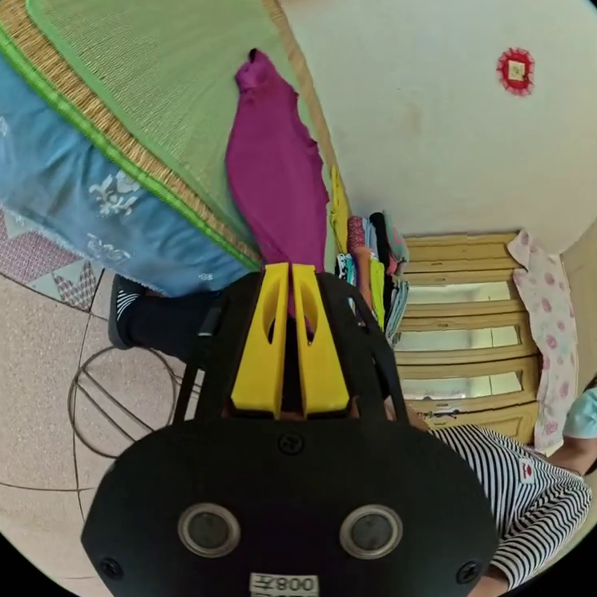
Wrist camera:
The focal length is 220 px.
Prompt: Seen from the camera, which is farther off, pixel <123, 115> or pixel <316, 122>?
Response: pixel <316, 122>

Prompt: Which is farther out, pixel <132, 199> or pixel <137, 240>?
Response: pixel <137, 240>

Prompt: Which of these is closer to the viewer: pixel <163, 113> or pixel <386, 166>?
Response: pixel <163, 113>

